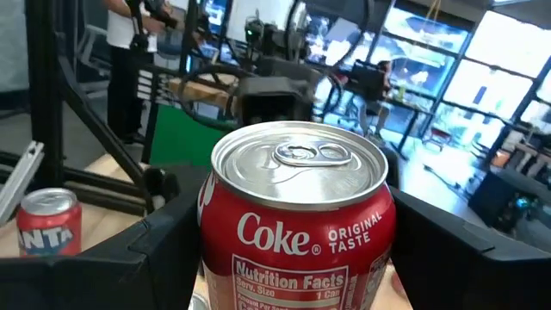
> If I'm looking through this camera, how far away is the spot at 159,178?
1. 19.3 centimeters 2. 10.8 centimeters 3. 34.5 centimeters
1
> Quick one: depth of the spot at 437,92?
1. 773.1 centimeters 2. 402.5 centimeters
2
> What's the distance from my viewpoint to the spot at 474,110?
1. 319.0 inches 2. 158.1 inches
2
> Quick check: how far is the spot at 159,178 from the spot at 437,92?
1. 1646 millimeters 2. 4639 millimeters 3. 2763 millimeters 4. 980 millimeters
2
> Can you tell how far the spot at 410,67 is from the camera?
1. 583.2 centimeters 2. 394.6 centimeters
2
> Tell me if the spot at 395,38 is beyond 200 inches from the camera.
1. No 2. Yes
1
